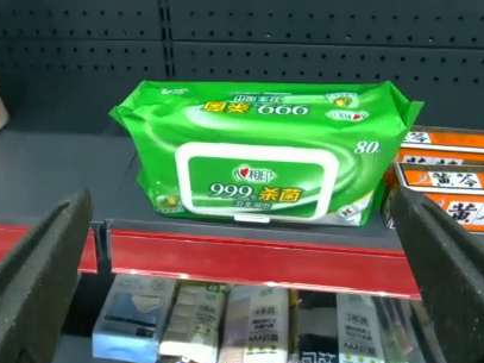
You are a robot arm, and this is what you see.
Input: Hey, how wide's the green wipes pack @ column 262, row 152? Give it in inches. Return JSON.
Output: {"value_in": 4.5}
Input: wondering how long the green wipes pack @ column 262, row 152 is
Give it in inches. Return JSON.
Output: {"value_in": 7.6}
